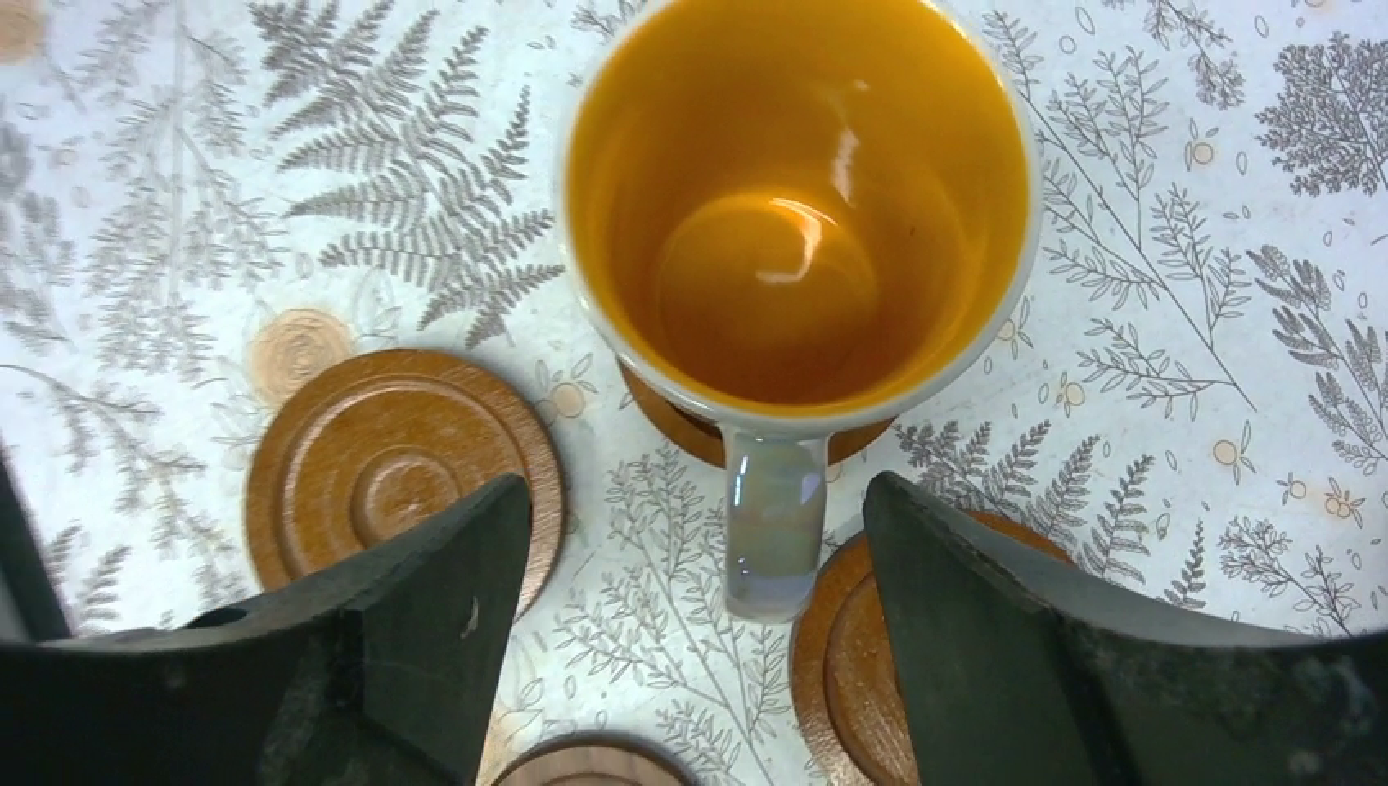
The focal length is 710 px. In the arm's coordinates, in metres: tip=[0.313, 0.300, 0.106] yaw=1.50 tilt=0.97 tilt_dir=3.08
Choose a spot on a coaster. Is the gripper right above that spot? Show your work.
Coaster: at (406, 426)
Where the gripper would land: (708, 478)
Offset right in the picture: about -0.104 m
Offset up in the picture: about 0.019 m
Picture right, in the arm's axes = (cos(yaw), sin(yaw)) = (cos(1.50), sin(1.50)) = (0.071, 0.997)
Picture up, in the arm's axes = (-sin(yaw), cos(yaw)) = (-0.997, 0.071)
Move = offset right * picture right + offset up * picture up = -0.104 * (0.071, 0.997) + 0.019 * (-0.997, 0.071) = (-0.026, -0.102) m
New position = tip + move = (0.313, 0.300) + (-0.026, -0.102) = (0.287, 0.198) m
Distance to move = sqrt((-0.026)^2 + (-0.102)^2) = 0.105 m
Lined up (within 0.02 m)? 0.105 >= 0.02, so no
